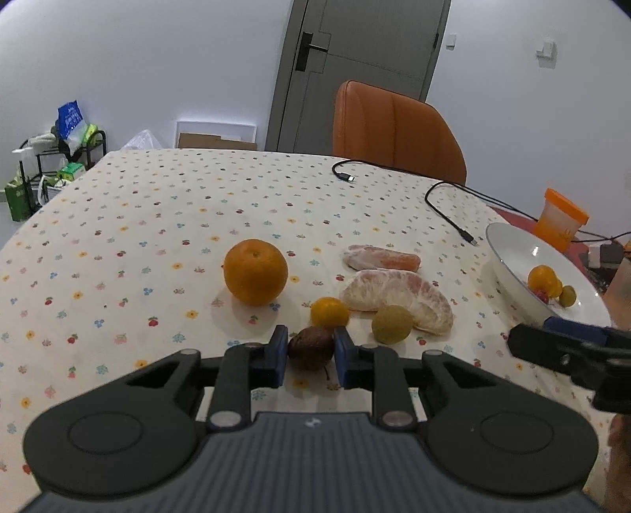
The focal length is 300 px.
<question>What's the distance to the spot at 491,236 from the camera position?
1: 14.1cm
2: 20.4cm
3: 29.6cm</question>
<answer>3: 29.6cm</answer>
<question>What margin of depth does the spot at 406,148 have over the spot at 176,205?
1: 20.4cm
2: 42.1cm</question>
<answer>2: 42.1cm</answer>
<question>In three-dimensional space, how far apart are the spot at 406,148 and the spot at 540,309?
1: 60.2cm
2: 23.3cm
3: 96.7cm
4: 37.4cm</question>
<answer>1: 60.2cm</answer>
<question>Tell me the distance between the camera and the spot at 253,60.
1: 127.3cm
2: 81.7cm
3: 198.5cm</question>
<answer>1: 127.3cm</answer>
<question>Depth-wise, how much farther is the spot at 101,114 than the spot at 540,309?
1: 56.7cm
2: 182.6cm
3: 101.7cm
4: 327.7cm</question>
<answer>3: 101.7cm</answer>
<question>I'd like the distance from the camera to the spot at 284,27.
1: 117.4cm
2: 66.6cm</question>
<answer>1: 117.4cm</answer>
